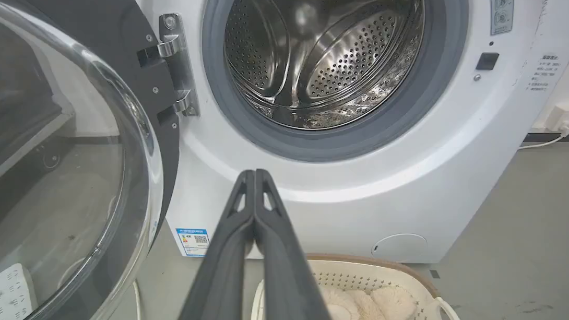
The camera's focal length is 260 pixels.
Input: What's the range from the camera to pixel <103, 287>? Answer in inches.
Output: The estimated depth of pixel <103, 287> from the camera is 9.0 in.
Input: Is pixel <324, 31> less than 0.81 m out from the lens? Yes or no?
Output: yes
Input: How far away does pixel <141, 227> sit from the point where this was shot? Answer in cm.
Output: The camera sees pixel <141, 227> at a depth of 23.4 cm.
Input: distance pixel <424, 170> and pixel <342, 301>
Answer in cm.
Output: The straight-line distance between pixel <424, 170> and pixel <342, 301> is 25.0 cm.
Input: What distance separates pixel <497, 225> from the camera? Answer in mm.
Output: Pixel <497, 225> has a depth from the camera of 731 mm.
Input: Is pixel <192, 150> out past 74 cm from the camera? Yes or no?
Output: no
